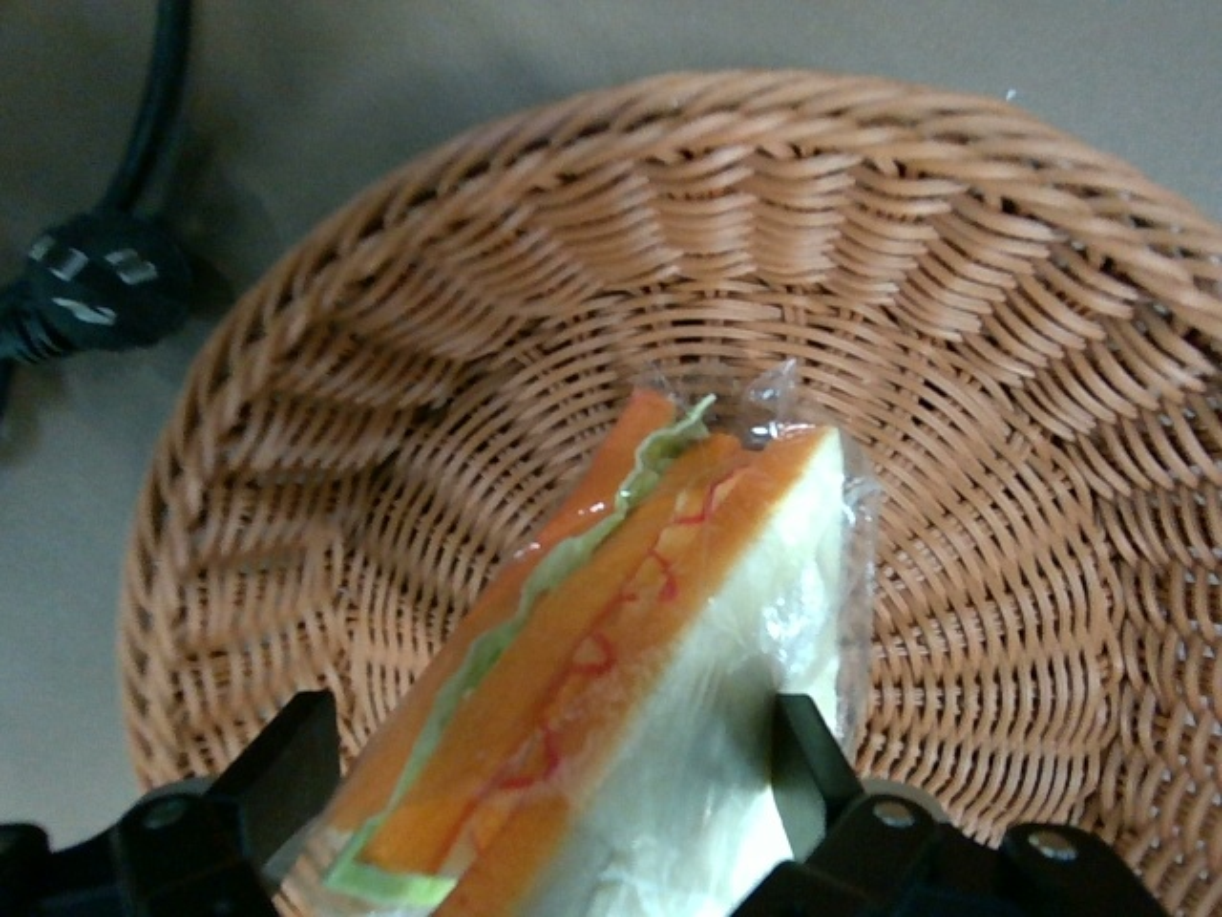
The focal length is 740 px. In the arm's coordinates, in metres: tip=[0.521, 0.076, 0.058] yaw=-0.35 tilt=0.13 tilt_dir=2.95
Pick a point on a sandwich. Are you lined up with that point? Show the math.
Sandwich: at (632, 671)
Spot straight below the gripper: (561, 705)
Error right in the picture ≈ 0.019 m
Error up in the picture ≈ 0.024 m
Picture right, in the arm's axes = (cos(yaw), sin(yaw)) = (cos(-0.35), sin(-0.35)) = (0.939, -0.343)
Picture up, in the arm's axes = (-sin(yaw), cos(yaw)) = (0.343, 0.939)
Move = error right × picture right + error up × picture up = 0.019 × (0.939, -0.343) + 0.024 × (0.343, 0.939) = (0.026, 0.016) m
Target = tip + move = (0.521, 0.076) + (0.026, 0.016) = (0.547, 0.092) m
Distance to move = √(0.026² + 0.016²) = 0.031 m
Lined up (within 0.02 m)? 0.031 ≥ 0.02, so no
